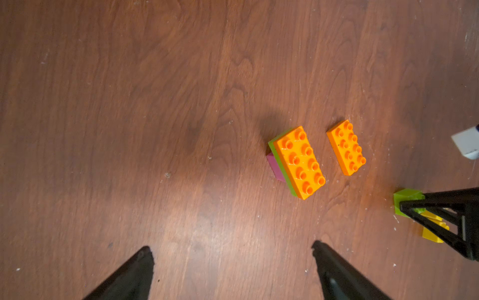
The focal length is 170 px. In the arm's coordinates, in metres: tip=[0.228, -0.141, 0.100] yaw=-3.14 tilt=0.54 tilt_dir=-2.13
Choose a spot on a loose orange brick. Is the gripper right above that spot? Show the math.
Loose orange brick: pixel (346, 148)
Spot straight below the gripper: (210, 202)
Offset right in the picture ≈ 0.172 m
Offset up in the picture ≈ 0.056 m
Picture right, in the arm's axes = (cos(yaw), sin(yaw)) = (cos(-3.14), sin(-3.14)) = (-1.000, -0.002)
Picture up, in the arm's axes = (-sin(yaw), cos(yaw)) = (0.002, -1.000)
Move = offset right × picture right + offset up × picture up = 0.172 × (-1.000, -0.002) + 0.056 × (0.002, -1.000) = (-0.172, -0.056) m
New position = tip + move = (0.228, -0.141) + (-0.172, -0.056) = (0.056, -0.197) m
Length of the move = √((-0.172)² + (-0.056)²) = 0.181 m
Lined up (within 0.02 m)? 0.181 ≥ 0.02, so no
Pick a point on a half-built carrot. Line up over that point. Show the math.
Half-built carrot: pixel (298, 160)
Spot straight below the gripper: (210, 202)
Offset right in the picture ≈ 0.079 m
Offset up in the picture ≈ 0.044 m
Picture right, in the arm's axes = (cos(yaw), sin(yaw)) = (cos(-3.14), sin(-3.14)) = (-1.000, -0.002)
Picture up, in the arm's axes = (-sin(yaw), cos(yaw)) = (0.002, -1.000)
Move = offset right × picture right + offset up × picture up = 0.079 × (-1.000, -0.002) + 0.044 × (0.002, -1.000) = (-0.079, -0.044) m
New position = tip + move = (0.228, -0.141) + (-0.079, -0.044) = (0.149, -0.185) m
Length of the move = √((-0.079)² + (-0.044)²) = 0.090 m
Lined up before the move (within 0.02 m)? 0.090 ≥ 0.02, so no
